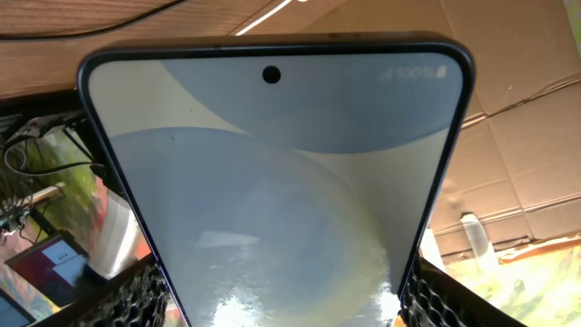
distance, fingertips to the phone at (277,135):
5 centimetres.
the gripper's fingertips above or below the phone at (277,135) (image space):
Below.
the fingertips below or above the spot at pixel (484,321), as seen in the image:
Above.
